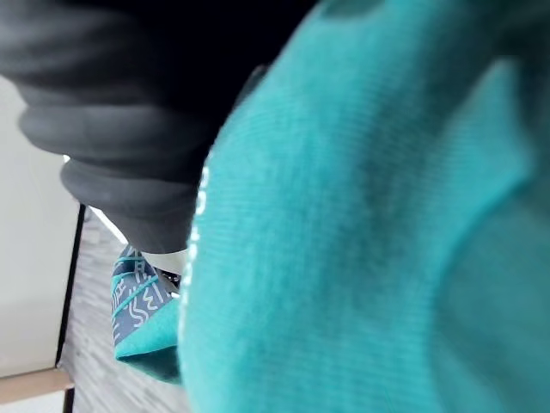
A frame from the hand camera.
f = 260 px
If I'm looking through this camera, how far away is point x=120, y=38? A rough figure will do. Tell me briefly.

About 6 centimetres from the camera.

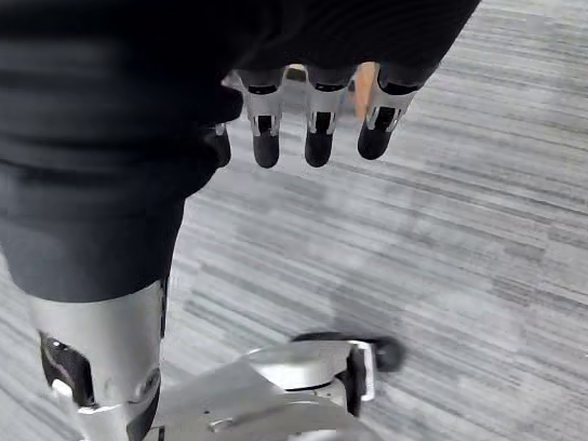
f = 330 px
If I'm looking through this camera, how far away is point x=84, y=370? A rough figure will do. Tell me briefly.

About 7 centimetres from the camera.

